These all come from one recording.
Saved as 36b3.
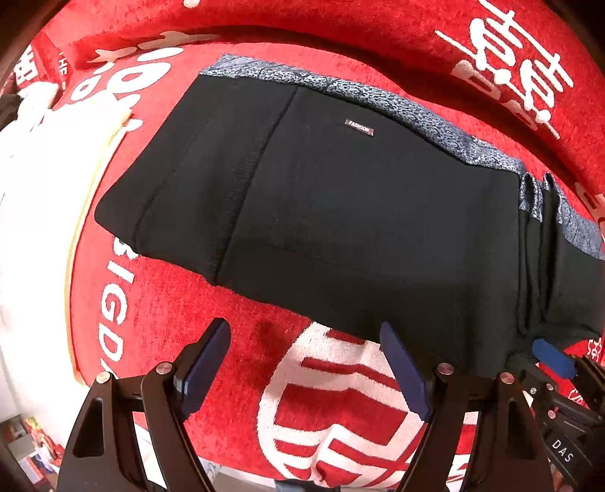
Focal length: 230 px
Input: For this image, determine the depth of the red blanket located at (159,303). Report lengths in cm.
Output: Depth: 14.8 cm.
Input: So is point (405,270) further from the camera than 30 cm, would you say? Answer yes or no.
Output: no
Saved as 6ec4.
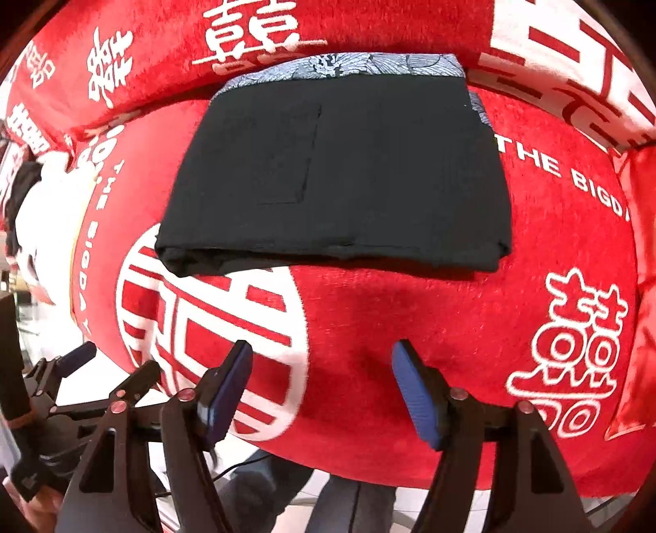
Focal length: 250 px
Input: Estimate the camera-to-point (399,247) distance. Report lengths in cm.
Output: About 14.1 cm from the camera.
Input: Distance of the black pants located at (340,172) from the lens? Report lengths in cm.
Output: 15.4 cm.
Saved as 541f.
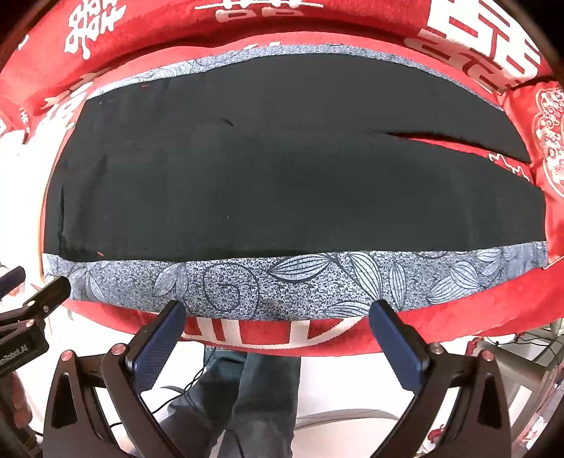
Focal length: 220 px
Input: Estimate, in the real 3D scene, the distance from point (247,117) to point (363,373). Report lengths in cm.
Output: Just about 79.8 cm.
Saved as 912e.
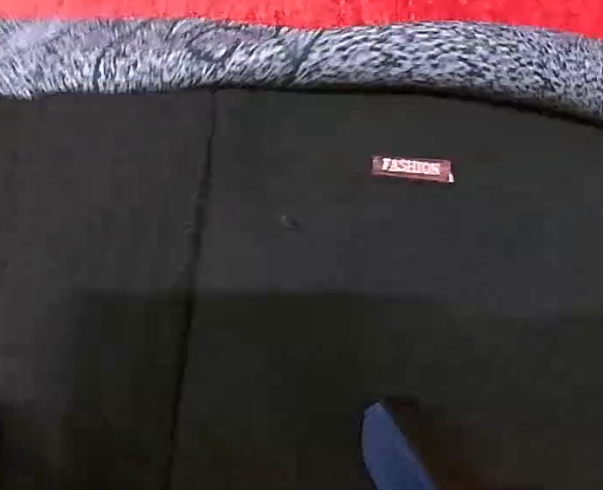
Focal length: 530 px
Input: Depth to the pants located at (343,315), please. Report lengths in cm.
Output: That's 15.1 cm.
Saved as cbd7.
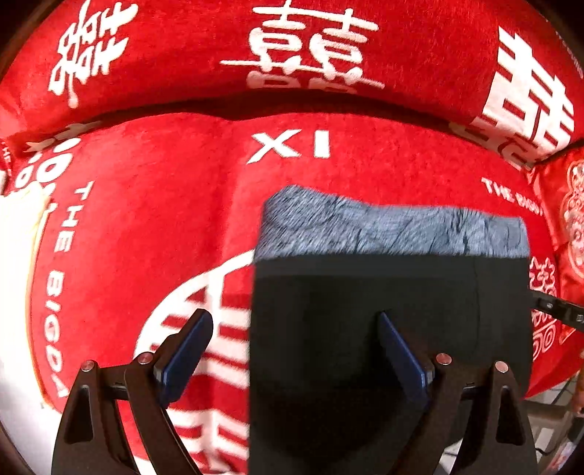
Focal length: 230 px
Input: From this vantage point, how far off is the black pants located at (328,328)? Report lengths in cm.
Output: Roughly 10.9 cm from the viewpoint.
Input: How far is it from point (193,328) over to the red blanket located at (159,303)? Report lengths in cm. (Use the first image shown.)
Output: Close to 3.3 cm.
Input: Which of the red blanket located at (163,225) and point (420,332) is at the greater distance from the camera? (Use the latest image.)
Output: The red blanket located at (163,225) sits farther back.
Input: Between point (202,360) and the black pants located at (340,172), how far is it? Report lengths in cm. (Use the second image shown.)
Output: Around 21.9 cm.
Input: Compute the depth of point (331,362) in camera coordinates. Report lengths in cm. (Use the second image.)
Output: Close to 19.6 cm.
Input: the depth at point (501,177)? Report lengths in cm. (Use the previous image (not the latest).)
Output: Roughly 17.0 cm.
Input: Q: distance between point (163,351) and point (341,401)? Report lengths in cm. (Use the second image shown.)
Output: It comes to 22.9 cm.
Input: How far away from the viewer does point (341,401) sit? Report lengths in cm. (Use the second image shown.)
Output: Roughly 19.3 cm from the viewpoint.
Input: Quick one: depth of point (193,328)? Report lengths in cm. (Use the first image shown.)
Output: I'd say 14.9 cm.
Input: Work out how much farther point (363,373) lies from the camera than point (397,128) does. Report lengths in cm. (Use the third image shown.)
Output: That's about 42.8 cm.
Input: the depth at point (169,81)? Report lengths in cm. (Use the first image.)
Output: 17.8 cm, roughly.
